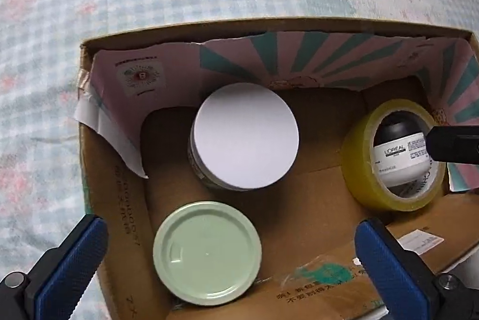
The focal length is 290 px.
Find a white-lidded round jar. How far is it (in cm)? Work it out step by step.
Location: (246, 142)
Edges: (190, 130), (298, 144)
Span in pixels = √((298 − 190)² + (144 − 130)²) = 109 px
Physical span ≈ 6.7 cm
Depth = focal length × physical span ÷ span in pixels = 290 × 6.7 ÷ 109 = 17.8 cm
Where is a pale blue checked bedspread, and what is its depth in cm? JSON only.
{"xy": [42, 34], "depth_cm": 23.8}
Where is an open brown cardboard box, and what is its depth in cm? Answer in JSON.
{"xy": [280, 206], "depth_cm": 22.6}
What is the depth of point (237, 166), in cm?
17.3
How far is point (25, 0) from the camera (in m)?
0.245
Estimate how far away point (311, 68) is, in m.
0.211
